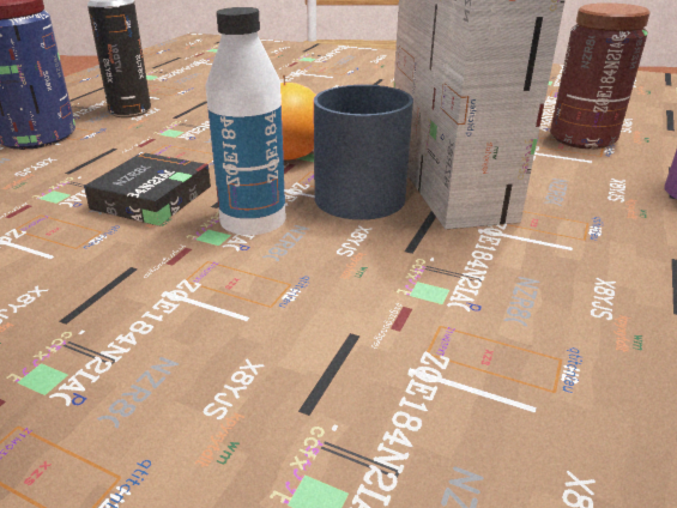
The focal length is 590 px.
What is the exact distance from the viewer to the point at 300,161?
23.46 inches

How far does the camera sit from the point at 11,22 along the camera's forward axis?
554mm

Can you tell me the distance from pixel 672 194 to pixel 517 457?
34.4cm

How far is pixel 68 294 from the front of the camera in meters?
0.40

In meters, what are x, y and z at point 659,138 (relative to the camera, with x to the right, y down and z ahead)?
(0.334, -0.121, 0.647)

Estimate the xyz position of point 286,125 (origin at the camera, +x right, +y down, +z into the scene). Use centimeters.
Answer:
(-4.9, -12.1, 55.1)

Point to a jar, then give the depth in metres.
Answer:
(599, 74), 0.578 metres

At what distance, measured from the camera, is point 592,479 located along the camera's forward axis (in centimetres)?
28.6

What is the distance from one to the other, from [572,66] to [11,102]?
56.7 cm

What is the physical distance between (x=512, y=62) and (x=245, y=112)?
18.8 centimetres

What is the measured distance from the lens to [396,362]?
34.9 cm

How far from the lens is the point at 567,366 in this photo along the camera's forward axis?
35.0 cm

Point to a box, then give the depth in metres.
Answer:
(147,187), 0.488 metres

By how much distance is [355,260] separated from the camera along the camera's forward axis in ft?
1.45

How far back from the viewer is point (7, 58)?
0.56m
